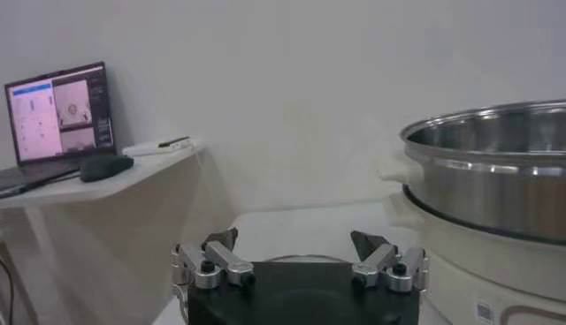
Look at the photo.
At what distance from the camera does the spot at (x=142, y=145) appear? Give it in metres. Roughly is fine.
Roughly 0.76 m.

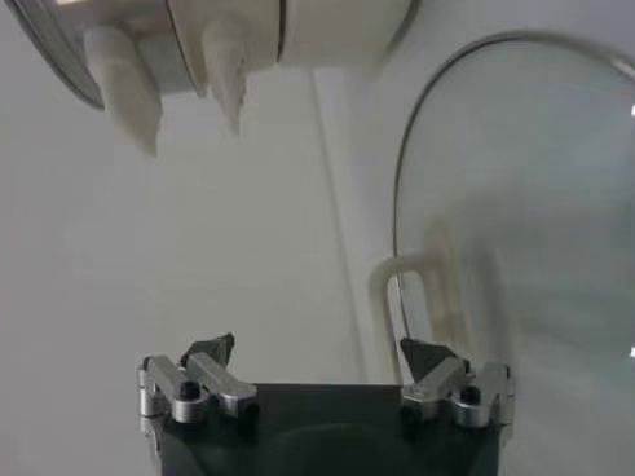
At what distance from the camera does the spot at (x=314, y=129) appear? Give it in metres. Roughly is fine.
Roughly 0.58 m.

